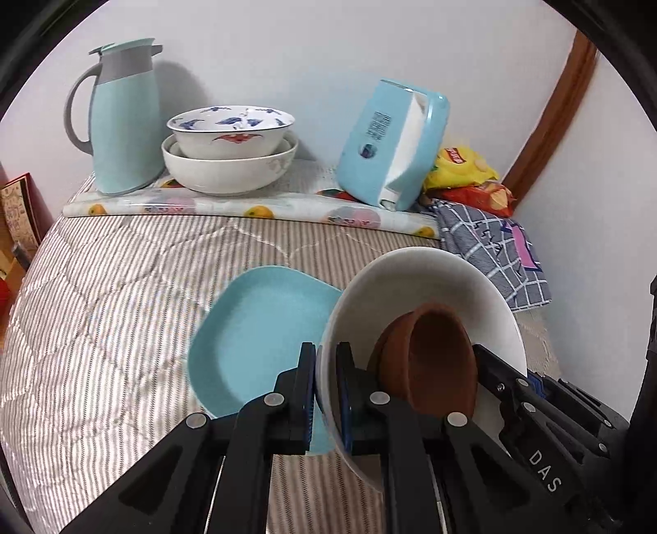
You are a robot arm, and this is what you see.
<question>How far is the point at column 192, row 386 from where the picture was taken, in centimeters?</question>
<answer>14.2 cm</answer>
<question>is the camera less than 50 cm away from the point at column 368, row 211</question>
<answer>yes</answer>
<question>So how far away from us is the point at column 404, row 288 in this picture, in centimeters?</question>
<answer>12.8 cm</answer>
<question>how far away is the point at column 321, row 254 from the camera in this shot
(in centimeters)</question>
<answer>30.3 cm</answer>
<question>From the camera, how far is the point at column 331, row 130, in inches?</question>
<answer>15.9 in</answer>
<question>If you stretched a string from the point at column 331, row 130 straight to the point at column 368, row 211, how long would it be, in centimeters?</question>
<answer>20.6 cm</answer>
